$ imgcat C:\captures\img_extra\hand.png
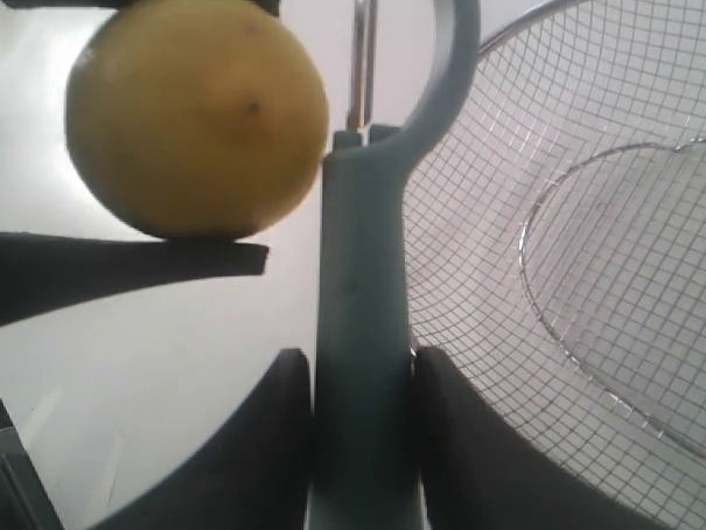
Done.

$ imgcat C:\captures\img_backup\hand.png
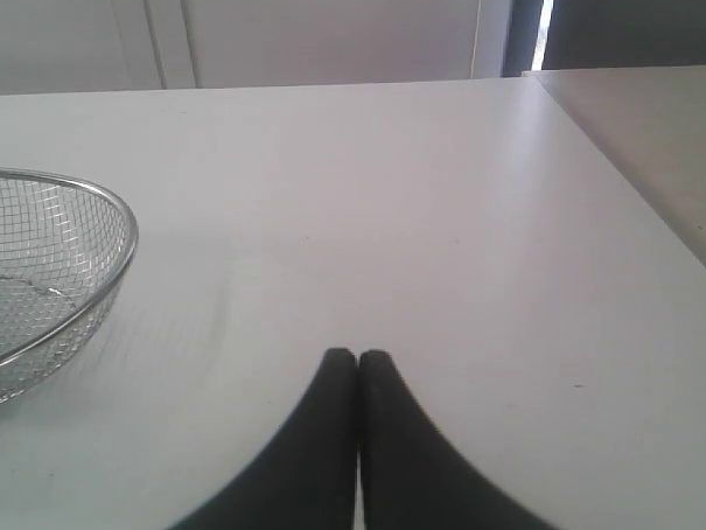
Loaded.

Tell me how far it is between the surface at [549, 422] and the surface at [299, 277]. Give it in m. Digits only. 0.188
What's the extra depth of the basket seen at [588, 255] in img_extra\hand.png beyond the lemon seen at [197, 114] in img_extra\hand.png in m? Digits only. 0.160
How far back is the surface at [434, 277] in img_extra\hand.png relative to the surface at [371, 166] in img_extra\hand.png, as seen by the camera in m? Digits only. 0.198
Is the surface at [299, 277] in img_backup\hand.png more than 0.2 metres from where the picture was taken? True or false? True.
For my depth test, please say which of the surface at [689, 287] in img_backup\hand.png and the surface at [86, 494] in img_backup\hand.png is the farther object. surface at [689, 287] in img_backup\hand.png
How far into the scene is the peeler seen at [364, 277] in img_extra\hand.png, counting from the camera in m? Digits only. 0.107
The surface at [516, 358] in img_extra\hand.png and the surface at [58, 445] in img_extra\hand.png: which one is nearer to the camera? surface at [516, 358] in img_extra\hand.png
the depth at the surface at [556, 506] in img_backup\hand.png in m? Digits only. 0.271
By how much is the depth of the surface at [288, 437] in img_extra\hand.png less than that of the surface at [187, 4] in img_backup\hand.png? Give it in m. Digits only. 0.939
